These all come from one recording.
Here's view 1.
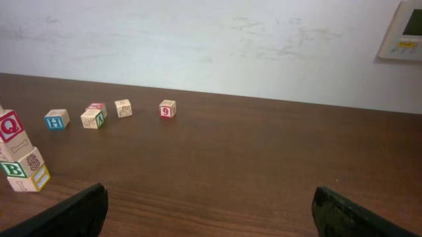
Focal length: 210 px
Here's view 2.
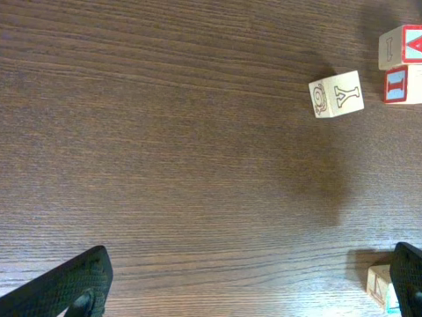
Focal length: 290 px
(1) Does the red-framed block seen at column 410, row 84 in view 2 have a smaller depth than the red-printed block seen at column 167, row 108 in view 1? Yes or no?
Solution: yes
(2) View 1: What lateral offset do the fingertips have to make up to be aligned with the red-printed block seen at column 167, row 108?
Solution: left 0.10 m
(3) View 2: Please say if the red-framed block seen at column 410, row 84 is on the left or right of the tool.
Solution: right
